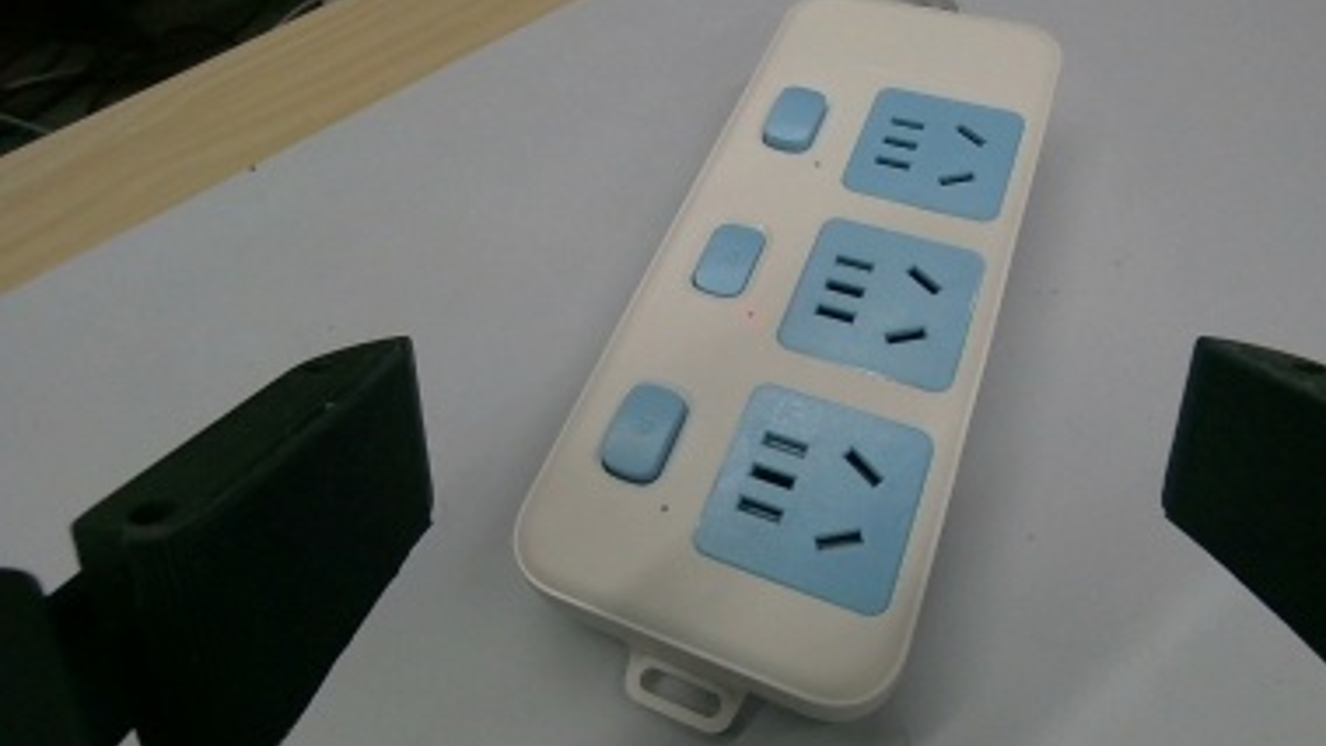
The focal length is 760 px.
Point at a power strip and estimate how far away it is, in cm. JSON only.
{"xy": [732, 513], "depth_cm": 13.2}
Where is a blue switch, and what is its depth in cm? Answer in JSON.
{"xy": [645, 425], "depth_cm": 14.0}
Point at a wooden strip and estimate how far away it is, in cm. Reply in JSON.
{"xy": [106, 173], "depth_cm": 26.2}
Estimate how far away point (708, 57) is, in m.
0.237
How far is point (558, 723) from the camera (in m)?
0.143
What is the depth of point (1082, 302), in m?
0.182
